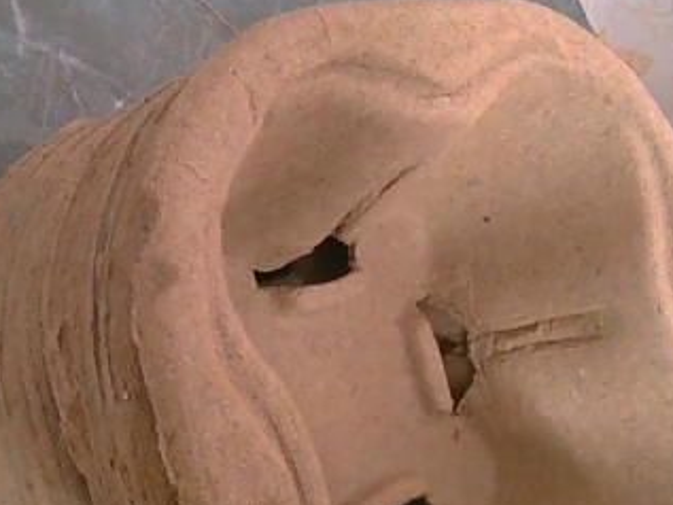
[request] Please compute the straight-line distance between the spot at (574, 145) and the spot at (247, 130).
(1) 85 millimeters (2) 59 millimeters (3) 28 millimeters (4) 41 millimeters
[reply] (2) 59 millimeters
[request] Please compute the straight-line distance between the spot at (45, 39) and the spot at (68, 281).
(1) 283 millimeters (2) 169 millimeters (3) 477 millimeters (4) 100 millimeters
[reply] (4) 100 millimeters
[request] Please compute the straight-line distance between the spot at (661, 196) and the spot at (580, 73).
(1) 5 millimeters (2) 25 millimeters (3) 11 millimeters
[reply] (2) 25 millimeters
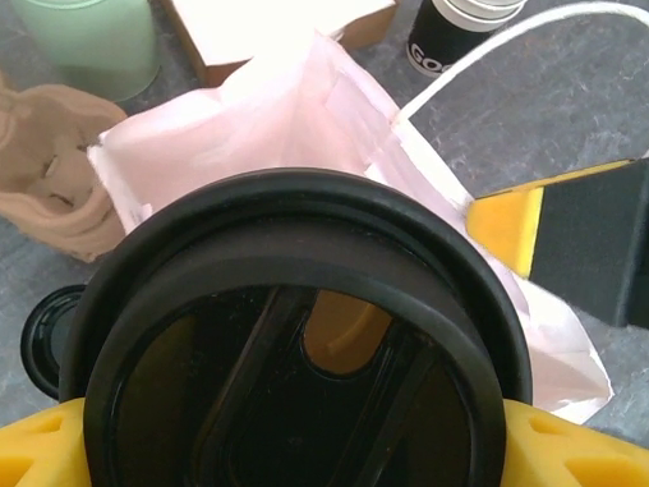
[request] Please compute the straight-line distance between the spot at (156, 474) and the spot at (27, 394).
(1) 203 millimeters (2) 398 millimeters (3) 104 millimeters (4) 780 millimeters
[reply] (2) 398 millimeters
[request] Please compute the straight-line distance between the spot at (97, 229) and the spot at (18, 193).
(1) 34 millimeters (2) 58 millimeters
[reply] (2) 58 millimeters
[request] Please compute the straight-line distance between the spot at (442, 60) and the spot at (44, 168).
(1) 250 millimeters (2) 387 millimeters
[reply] (2) 387 millimeters
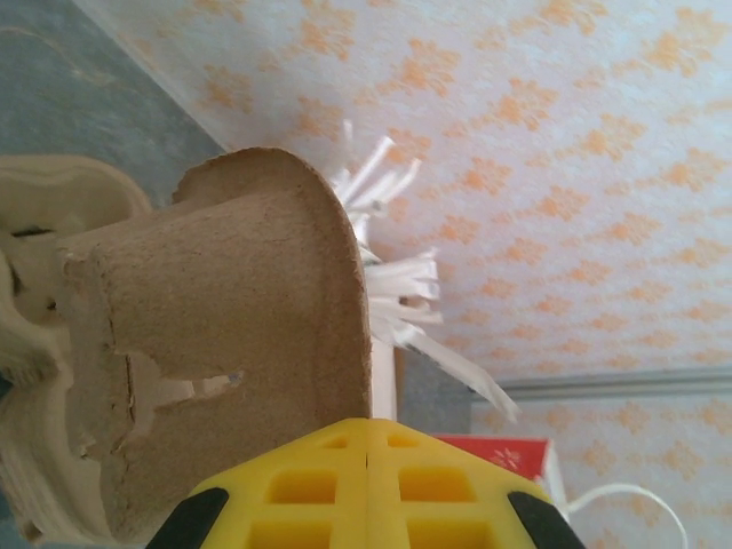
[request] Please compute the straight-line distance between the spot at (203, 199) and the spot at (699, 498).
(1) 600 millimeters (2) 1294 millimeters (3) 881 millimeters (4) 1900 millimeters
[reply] (3) 881 millimeters
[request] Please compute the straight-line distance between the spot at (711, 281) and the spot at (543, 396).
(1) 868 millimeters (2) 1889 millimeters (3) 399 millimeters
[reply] (3) 399 millimeters
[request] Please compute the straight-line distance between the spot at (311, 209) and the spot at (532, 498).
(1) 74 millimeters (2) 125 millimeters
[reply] (1) 74 millimeters
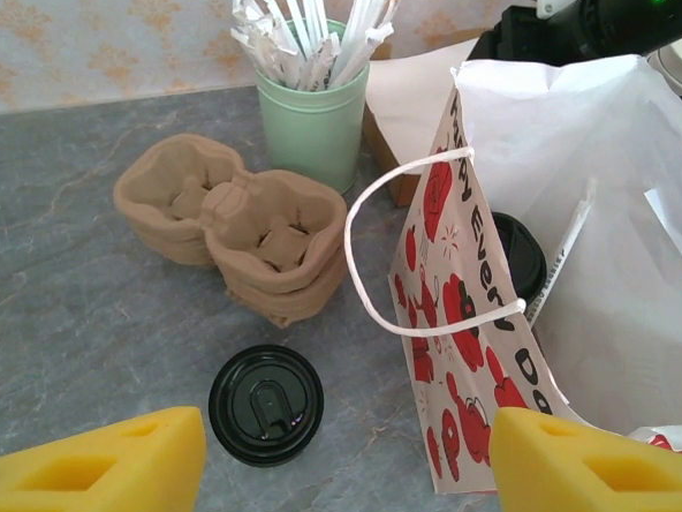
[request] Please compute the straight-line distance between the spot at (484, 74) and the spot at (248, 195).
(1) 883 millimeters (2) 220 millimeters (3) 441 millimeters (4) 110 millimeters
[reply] (2) 220 millimeters
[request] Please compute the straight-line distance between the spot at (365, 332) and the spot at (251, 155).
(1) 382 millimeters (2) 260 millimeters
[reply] (2) 260 millimeters
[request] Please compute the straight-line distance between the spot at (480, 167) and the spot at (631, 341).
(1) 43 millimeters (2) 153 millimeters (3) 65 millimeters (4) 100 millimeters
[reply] (2) 153 millimeters
